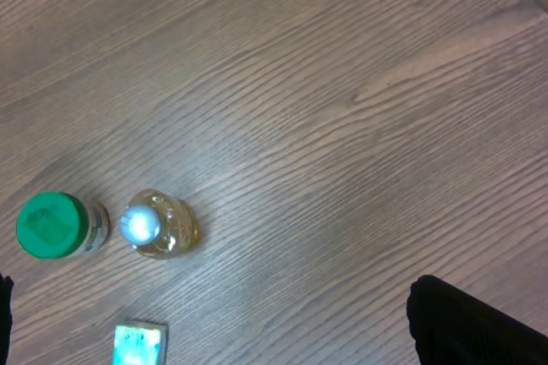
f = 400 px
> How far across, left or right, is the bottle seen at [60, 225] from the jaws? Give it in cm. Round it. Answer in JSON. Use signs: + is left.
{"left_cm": 16}
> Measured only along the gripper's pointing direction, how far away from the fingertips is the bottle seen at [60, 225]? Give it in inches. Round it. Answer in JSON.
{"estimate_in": 10}
